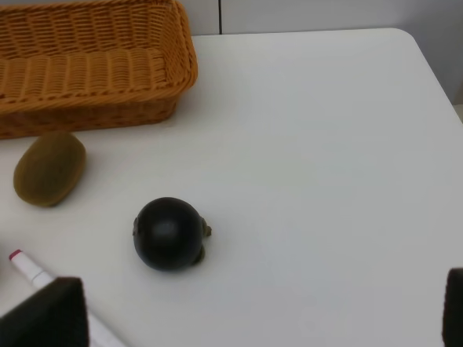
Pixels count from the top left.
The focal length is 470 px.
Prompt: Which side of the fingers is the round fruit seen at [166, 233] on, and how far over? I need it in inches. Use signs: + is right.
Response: -2.8

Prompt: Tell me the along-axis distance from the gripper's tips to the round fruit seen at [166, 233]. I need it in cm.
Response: 24.0

